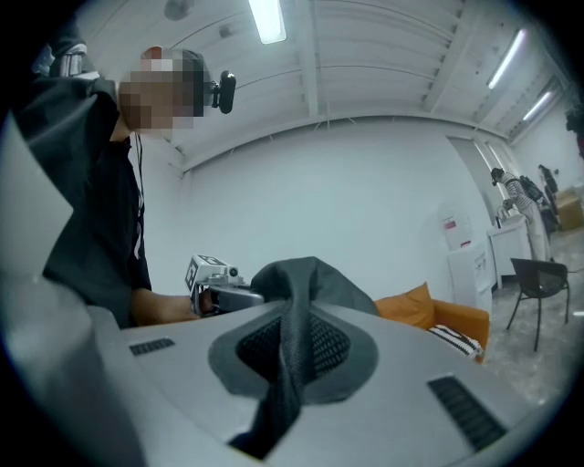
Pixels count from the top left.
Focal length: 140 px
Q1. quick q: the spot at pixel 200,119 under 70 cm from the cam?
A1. no

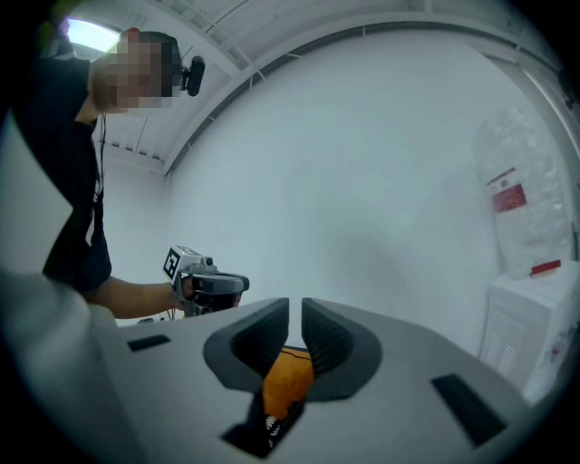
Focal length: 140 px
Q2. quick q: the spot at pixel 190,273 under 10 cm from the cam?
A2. no

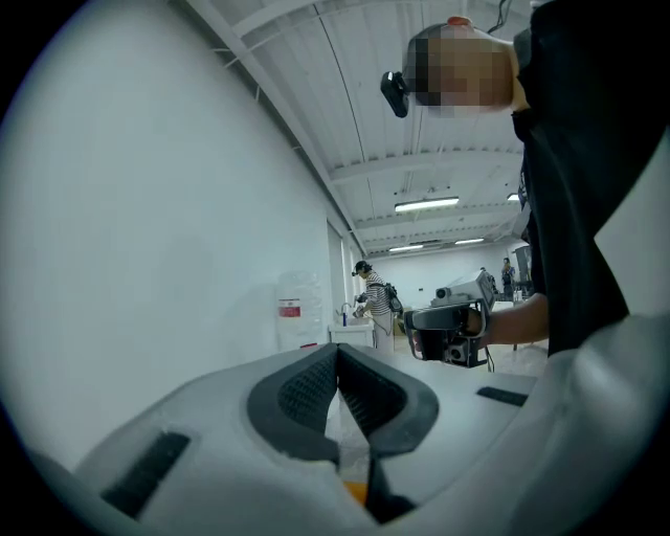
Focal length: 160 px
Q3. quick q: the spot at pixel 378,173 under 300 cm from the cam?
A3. yes

